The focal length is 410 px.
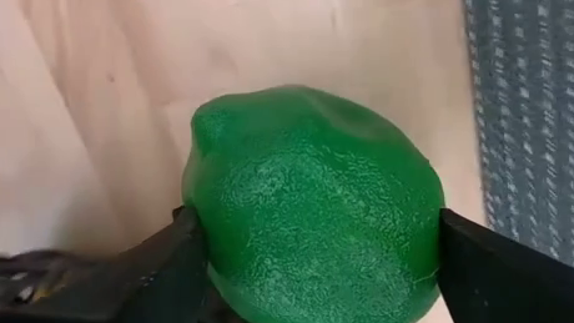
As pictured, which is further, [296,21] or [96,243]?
[96,243]

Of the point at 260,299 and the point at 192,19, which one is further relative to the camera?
the point at 192,19

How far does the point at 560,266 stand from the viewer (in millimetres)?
73

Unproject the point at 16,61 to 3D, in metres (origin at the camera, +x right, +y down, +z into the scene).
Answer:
(-0.125, -0.046, 0.184)

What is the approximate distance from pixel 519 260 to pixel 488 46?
86 millimetres

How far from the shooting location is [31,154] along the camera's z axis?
20.6 centimetres

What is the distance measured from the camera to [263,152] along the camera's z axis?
9.3cm

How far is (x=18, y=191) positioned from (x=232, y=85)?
0.15 metres

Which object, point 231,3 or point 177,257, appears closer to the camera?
point 177,257

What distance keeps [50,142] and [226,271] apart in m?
0.15

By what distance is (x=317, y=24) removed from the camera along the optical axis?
145 millimetres

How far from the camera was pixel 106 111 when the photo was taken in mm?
184

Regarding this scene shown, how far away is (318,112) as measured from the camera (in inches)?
3.93

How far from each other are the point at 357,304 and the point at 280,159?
0.04m

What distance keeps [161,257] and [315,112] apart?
49mm

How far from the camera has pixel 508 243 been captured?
0.08m

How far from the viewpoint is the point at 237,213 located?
0.09m

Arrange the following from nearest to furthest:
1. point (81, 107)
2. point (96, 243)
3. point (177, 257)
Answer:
1. point (177, 257)
2. point (81, 107)
3. point (96, 243)

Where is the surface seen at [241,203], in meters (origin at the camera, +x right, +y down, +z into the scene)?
(-0.010, 0.010, 0.093)

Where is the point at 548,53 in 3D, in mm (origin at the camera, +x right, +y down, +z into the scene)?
(86, -36, 131)

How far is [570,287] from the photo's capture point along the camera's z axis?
0.06 metres

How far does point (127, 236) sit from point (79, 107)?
0.07 metres

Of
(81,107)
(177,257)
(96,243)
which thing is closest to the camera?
(177,257)
